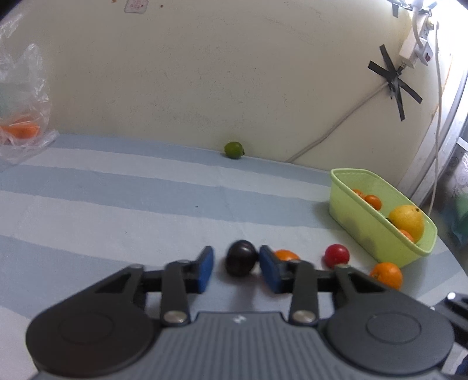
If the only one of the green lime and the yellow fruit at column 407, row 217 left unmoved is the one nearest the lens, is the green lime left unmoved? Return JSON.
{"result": "no"}

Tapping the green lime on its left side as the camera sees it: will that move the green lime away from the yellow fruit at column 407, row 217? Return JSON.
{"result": "no"}

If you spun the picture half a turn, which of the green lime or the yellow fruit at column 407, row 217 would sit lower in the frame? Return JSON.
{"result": "the green lime"}

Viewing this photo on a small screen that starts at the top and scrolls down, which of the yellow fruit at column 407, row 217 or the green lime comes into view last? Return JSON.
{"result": "the yellow fruit"}

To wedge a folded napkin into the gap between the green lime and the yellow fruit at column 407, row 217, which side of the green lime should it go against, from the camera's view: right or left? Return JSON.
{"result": "right"}

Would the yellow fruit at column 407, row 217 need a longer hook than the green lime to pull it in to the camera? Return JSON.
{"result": "no"}

